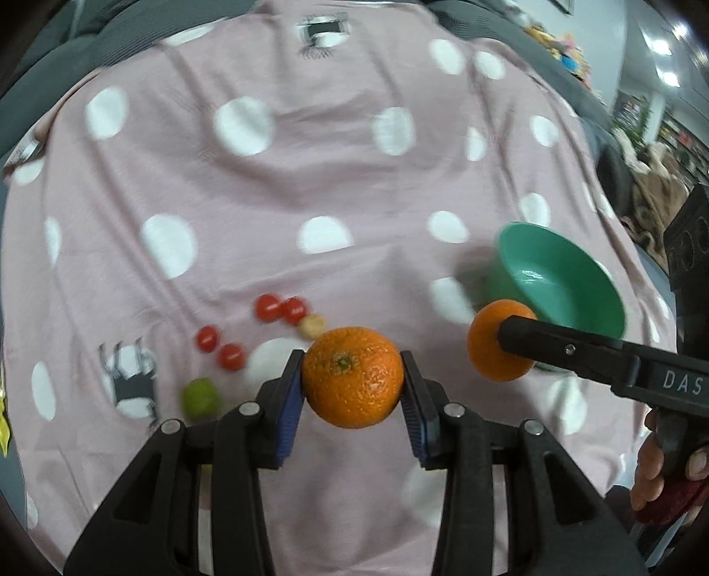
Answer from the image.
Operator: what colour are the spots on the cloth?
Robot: the spots on the cloth are white.
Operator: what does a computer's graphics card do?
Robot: it handles the work of drawing images and video so they can be shown on the screen.
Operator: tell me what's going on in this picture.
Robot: a black gripper is reaching over a cloth-covered surface with an orange fruit between its jaws. another gripper comes in from the right, with a person's hand near it, and has a second round orange fruit at its tip by a bowl. a few small fruits are scattered on the cloth, and there's a brightly lit room in the background.
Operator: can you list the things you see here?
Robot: i can see two orange fruits, some small red round fruits, a small tan round thing, a green lime-like fruit, a bowl, a spotted cloth, black grippers and part of a hand.
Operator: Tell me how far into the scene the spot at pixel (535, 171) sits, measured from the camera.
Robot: The spot at pixel (535, 171) sits about 411mm away.
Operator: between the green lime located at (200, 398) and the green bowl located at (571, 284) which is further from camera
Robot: The green bowl sits farther back.
